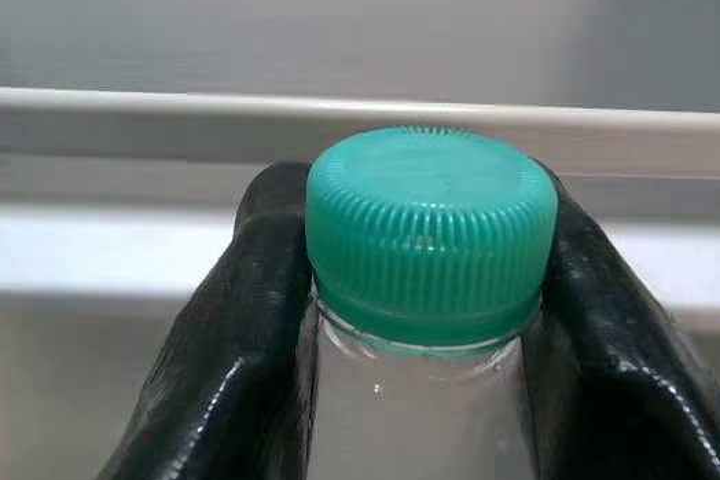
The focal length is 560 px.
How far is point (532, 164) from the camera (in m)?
0.076
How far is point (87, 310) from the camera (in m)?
0.120
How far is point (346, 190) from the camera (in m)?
0.066
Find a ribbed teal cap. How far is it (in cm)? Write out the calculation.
Position in the image: (432, 220)
Edge pixels: (307, 230), (550, 243)
Apparent size = √((550 - 307)² + (243 - 230)²) = 243 px
True size ≈ 2.9 cm
Distance = focal length × true size / apparent size = 560 × 2.9 / 243 = 6.7 cm
